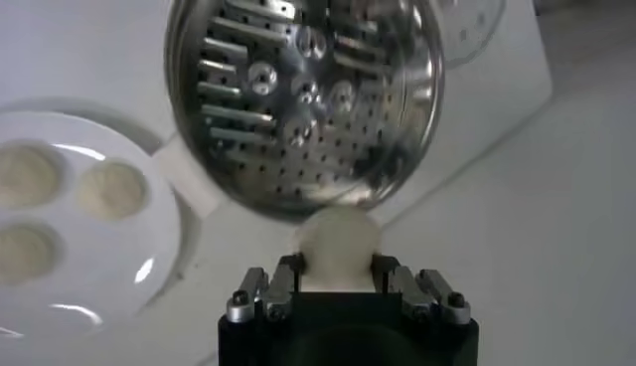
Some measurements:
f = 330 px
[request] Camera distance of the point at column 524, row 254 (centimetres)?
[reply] 58.1 cm
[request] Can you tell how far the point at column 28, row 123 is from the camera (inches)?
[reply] 16.1 in
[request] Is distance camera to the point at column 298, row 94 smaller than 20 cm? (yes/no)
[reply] No
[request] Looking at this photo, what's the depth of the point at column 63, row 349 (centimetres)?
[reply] 49.0 cm
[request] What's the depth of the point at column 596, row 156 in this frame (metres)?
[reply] 0.619 m
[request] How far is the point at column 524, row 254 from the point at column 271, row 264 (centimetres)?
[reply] 45.3 cm
